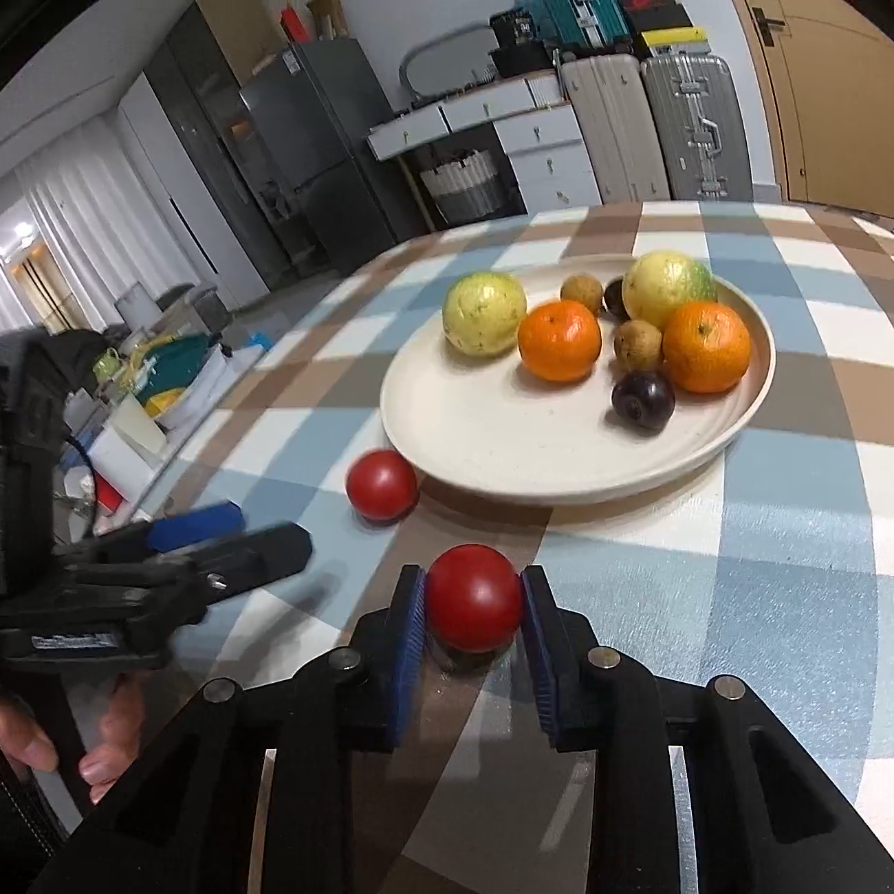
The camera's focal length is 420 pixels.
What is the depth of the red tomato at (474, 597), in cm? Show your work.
Real size ≈ 3.1 cm
Edge pixels: (474, 544), (474, 652)
Size in the image = 652 − 544 = 108 px
Distance = focal length × real size / size in the image = 420 × 3.1 / 108 = 12.1 cm
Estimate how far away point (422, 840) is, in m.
0.096
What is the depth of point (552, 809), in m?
0.093
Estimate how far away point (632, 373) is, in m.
0.162
